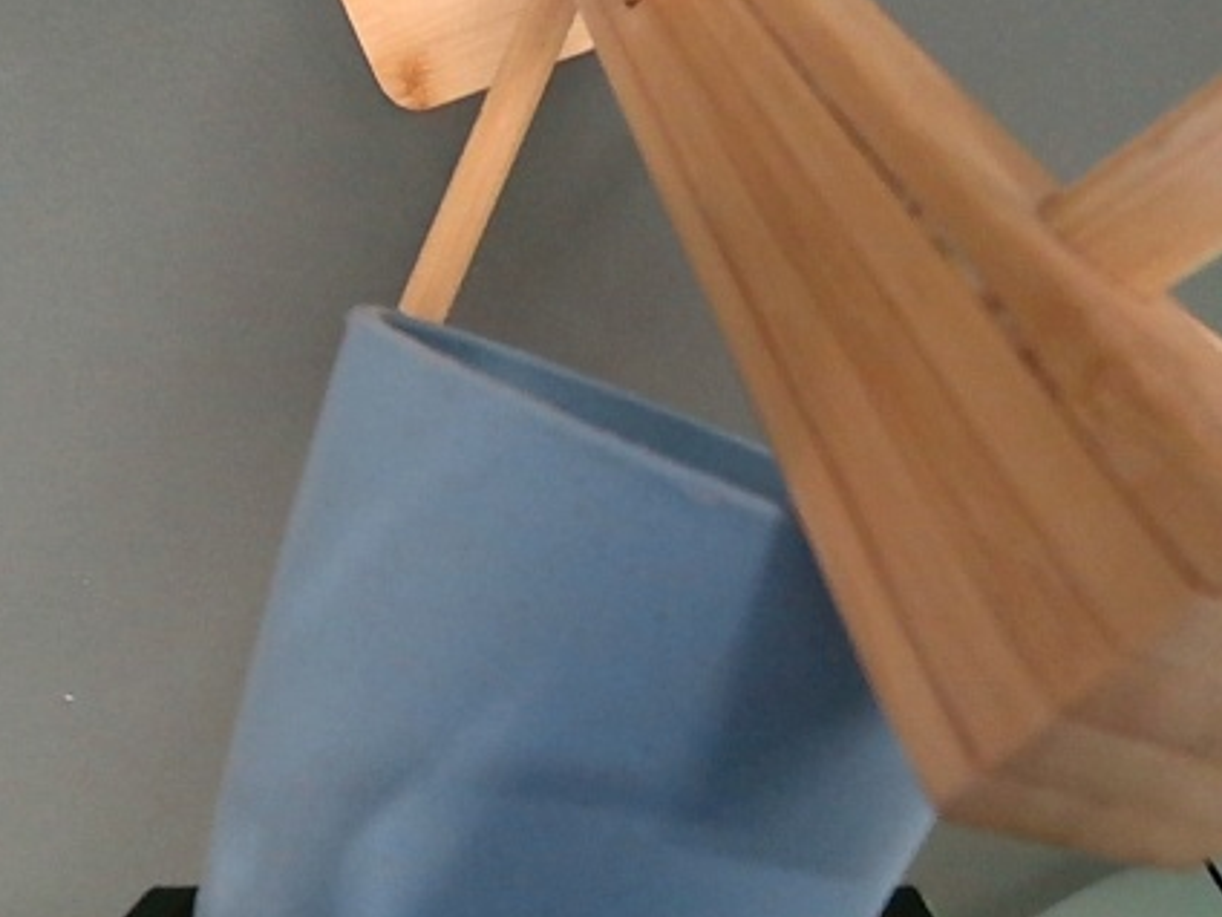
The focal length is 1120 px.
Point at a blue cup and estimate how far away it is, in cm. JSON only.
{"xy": [569, 823], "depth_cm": 9.8}
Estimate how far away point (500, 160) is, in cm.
22.8
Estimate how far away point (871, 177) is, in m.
0.088
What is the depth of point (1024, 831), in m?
0.068
